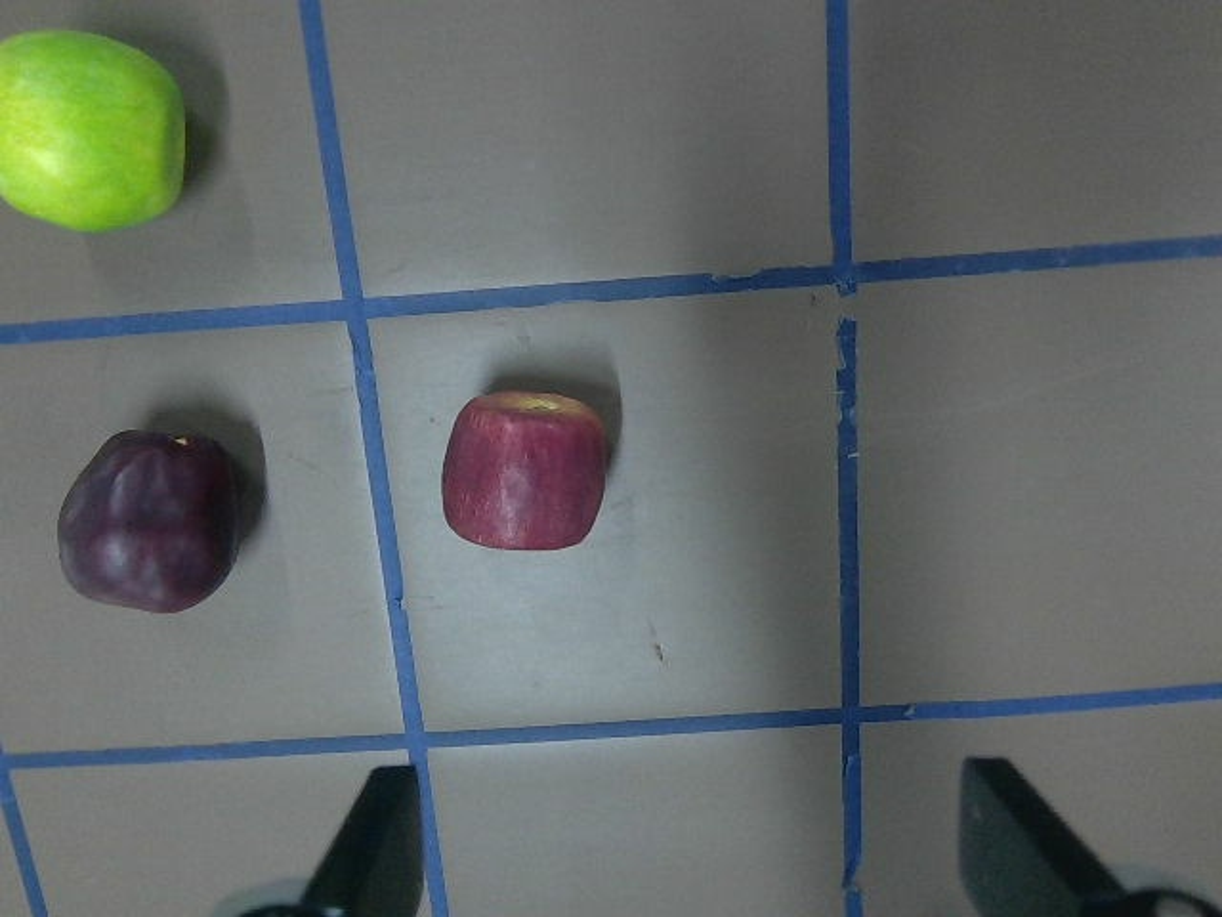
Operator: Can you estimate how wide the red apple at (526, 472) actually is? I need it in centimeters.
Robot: 7.4 cm
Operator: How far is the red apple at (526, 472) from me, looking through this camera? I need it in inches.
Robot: 15.1 in
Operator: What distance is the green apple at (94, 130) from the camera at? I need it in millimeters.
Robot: 354 mm
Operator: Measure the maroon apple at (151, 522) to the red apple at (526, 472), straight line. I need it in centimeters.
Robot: 17.4 cm
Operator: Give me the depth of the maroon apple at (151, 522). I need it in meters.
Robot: 0.401 m
